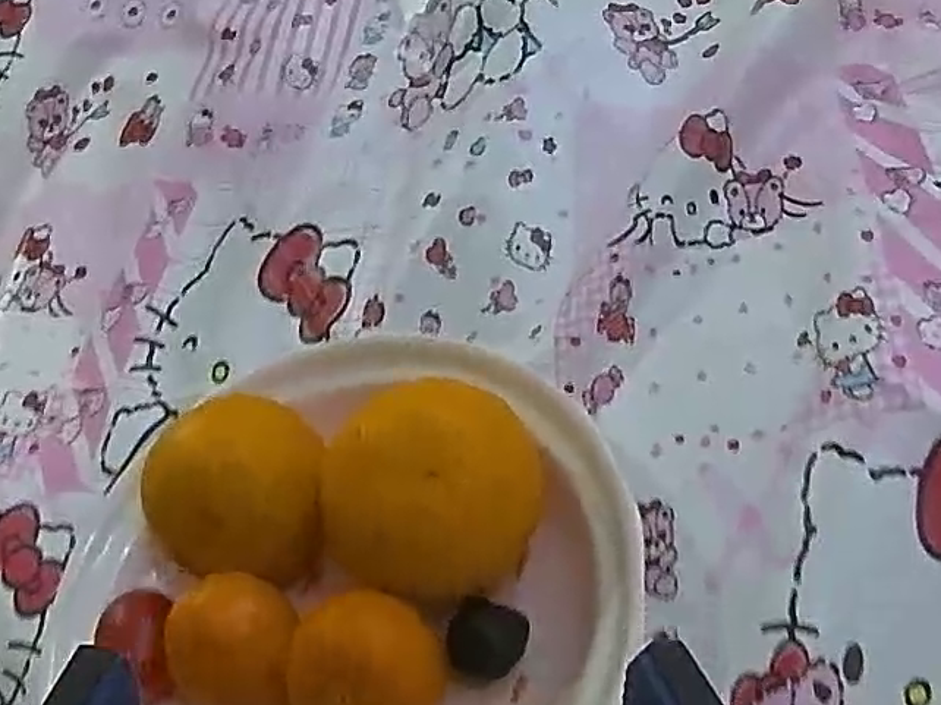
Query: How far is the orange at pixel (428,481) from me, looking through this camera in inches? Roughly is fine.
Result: The orange at pixel (428,481) sits about 9 inches away.
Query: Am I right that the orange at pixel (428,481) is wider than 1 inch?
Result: Yes
